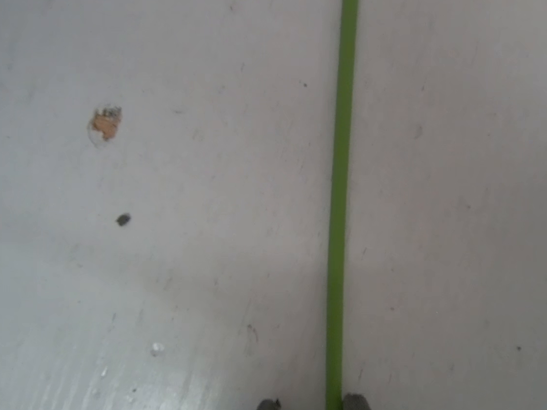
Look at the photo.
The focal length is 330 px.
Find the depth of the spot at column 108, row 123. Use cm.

It's 10.5 cm away.

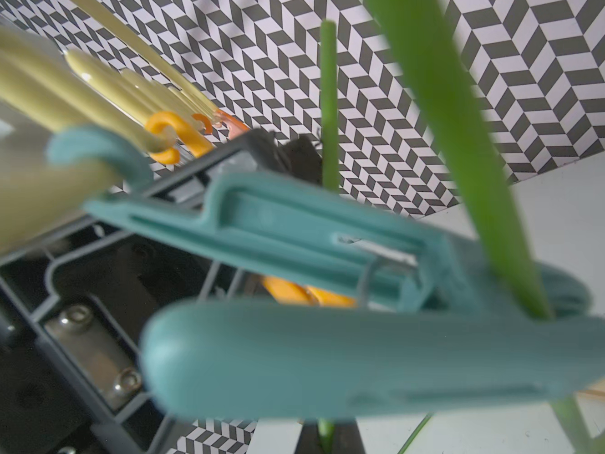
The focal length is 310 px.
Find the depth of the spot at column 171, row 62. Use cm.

It's 54.4 cm away.

